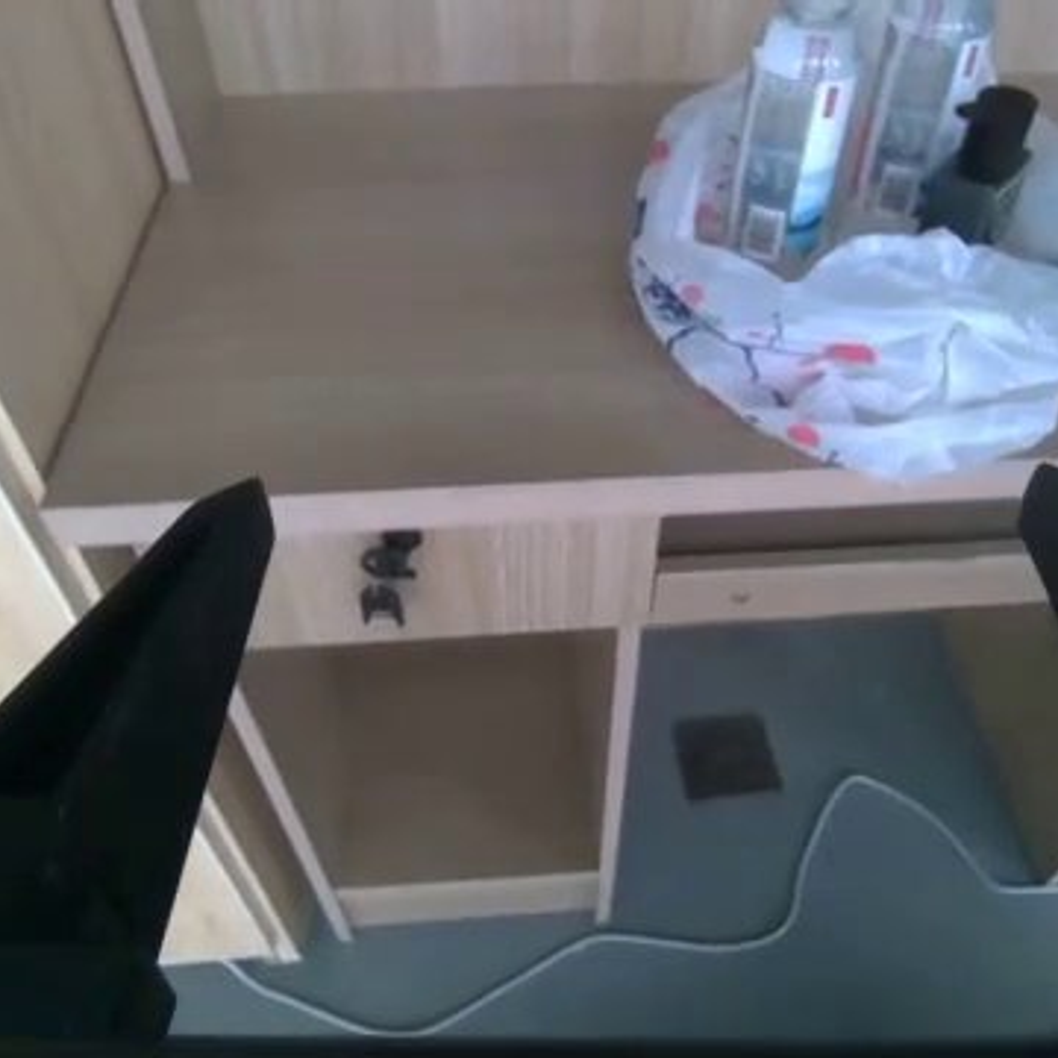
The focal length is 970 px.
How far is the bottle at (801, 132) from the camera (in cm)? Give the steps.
True size ≈ 5.5 cm
Endpoints: (741, 122), (846, 140)
Size in pixels = √((846 − 741)² + (140 − 122)²) = 107 px
Distance = focal length × true size ÷ size in pixels = 970 × 5.5 ÷ 107 = 49.9 cm
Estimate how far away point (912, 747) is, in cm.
114.8
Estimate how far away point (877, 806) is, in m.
1.103
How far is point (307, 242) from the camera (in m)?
0.626
